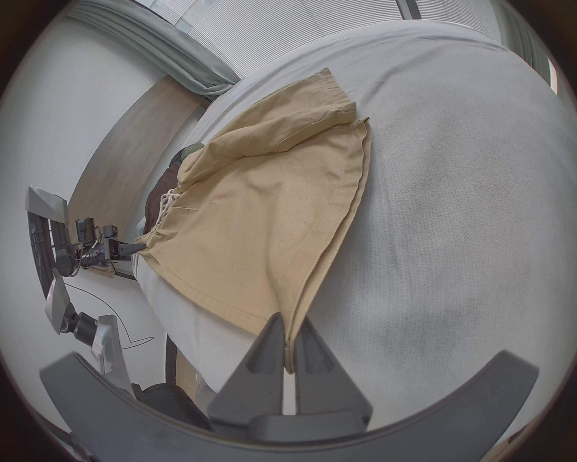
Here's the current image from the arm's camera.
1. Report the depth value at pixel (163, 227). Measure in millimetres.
It's about 295 millimetres away.
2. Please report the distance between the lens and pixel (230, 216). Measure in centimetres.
20.8 centimetres.
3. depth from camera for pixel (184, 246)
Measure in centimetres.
Pixel (184, 246) sits about 23.1 centimetres away.
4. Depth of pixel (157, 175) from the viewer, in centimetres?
Estimated at 80.5 centimetres.
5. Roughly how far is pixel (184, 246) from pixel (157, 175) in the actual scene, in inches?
About 38.4 inches.
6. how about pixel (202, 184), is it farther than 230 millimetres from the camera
Yes
